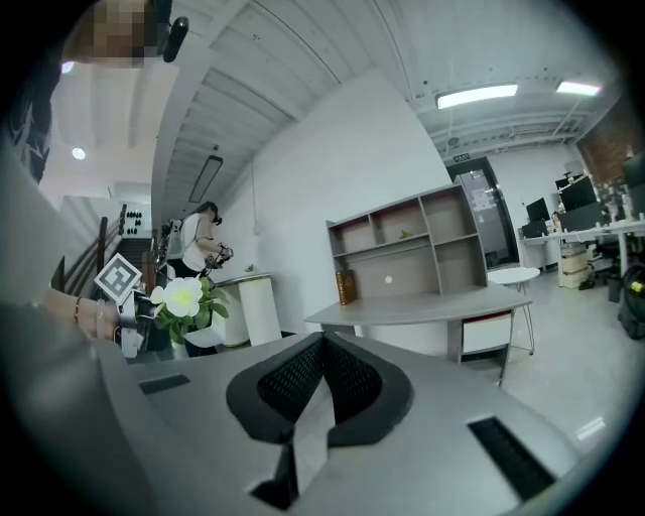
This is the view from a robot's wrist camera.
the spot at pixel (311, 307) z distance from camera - 4.4 feet
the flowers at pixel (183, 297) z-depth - 0.5 feet
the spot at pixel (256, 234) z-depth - 5.8 feet
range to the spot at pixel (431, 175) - 2.6 feet
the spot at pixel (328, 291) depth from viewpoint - 4.1 feet
